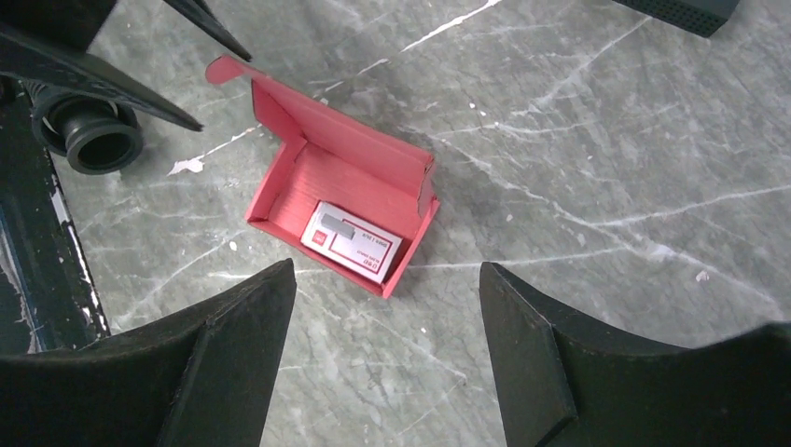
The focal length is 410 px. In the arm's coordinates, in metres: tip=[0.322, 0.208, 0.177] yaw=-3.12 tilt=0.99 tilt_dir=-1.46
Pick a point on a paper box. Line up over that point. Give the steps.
Paper box: at (341, 165)
Where the gripper would land: (428, 270)
Error right in the image: about -0.069 m
Error up in the image: about 0.085 m
Image right, in the arm's axes = (cos(yaw), sin(yaw)) = (cos(-3.12), sin(-3.12)) = (-1.000, -0.022)
Image up, in the arm's axes = (-sin(yaw), cos(yaw)) = (0.022, -1.000)
Move = error right * image right + error up * image up = -0.069 * (-1.000, -0.022) + 0.085 * (0.022, -1.000) = (0.071, -0.083) m
Goal = tip + move = (0.322, 0.208) + (0.071, -0.083) = (0.393, 0.125) m
Distance to move = sqrt(0.071^2 + (-0.083)^2) = 0.109 m
Lined up to begin with (within 0.02 m)? 0.109 >= 0.02, so no
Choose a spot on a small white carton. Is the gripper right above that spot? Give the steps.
Small white carton: at (339, 237)
Where the gripper would land: (428, 270)
Error right in the image: about -0.065 m
Error up in the image: about 0.025 m
Image right, in the arm's axes = (cos(yaw), sin(yaw)) = (cos(-3.12), sin(-3.12)) = (-1.000, -0.022)
Image up, in the arm's axes = (-sin(yaw), cos(yaw)) = (0.022, -1.000)
Move = error right * image right + error up * image up = -0.065 * (-1.000, -0.022) + 0.025 * (0.022, -1.000) = (0.066, -0.024) m
Goal = tip + move = (0.322, 0.208) + (0.066, -0.024) = (0.388, 0.184) m
Distance to move = sqrt(0.066^2 + (-0.024)^2) = 0.070 m
Lined up (within 0.02 m)? 0.070 >= 0.02, so no
